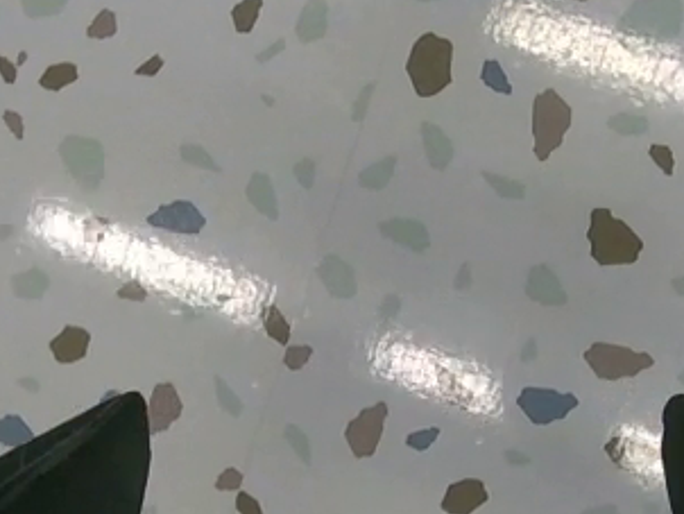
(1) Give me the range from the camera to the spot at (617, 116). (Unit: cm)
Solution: 26.6 cm
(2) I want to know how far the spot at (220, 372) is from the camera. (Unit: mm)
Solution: 305 mm
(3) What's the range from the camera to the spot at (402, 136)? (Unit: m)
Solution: 0.281 m
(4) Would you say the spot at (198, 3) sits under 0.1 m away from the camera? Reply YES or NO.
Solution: NO
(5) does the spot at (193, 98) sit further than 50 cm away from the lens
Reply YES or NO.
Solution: NO
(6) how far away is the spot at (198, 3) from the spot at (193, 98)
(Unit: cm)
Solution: 3.0 cm
